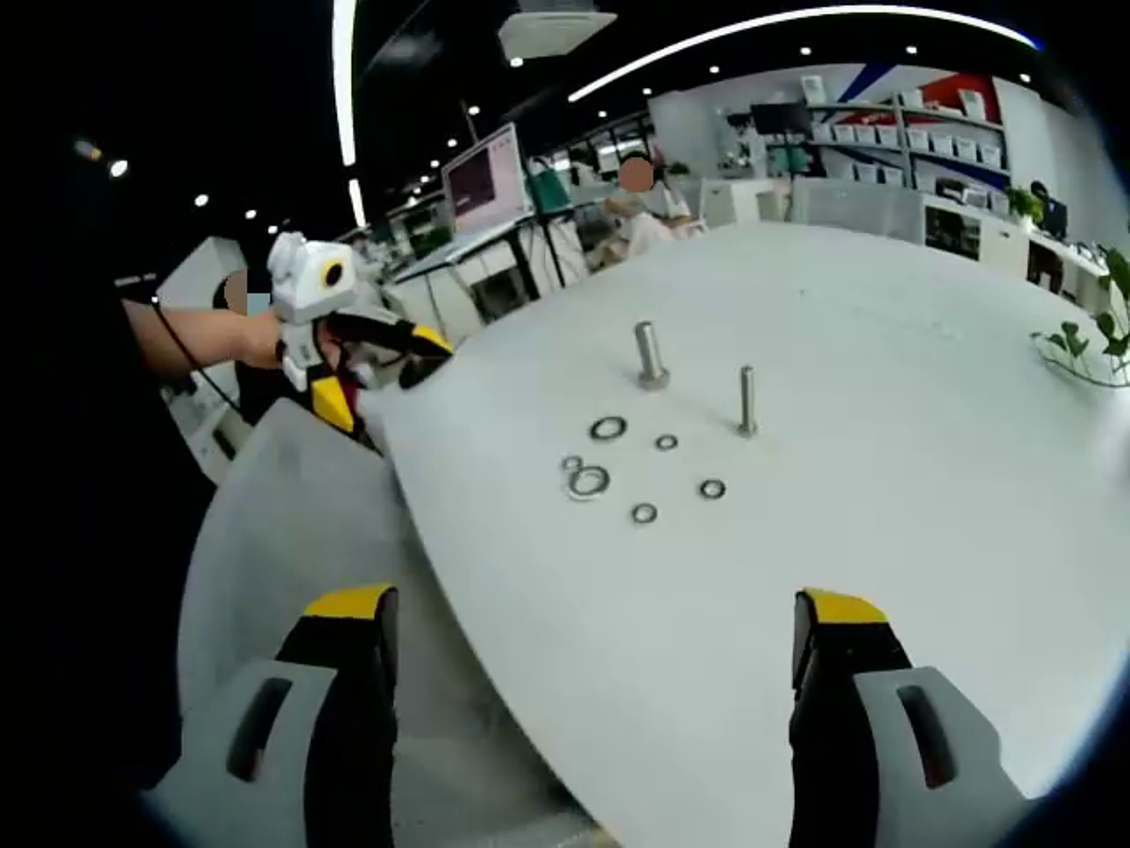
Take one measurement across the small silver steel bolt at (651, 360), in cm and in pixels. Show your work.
Physical size ≈ 6.7 cm
Edges: (648, 321), (655, 390)
Size in pixels = √((655 − 648)² + (390 − 321)²) = 69 px
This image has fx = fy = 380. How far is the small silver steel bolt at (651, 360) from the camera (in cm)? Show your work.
Depth = focal length × physical size ÷ size in pixels = 380 × 6.7 ÷ 69 = 36.9 cm
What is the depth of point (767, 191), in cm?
268.6
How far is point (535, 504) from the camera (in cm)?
28.9
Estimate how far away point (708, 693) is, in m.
0.14
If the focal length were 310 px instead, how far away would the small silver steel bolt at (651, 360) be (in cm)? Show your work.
Depth = focal length × physical size ÷ size in pixels = 310 × 6.7 ÷ 69 = 30.1 cm
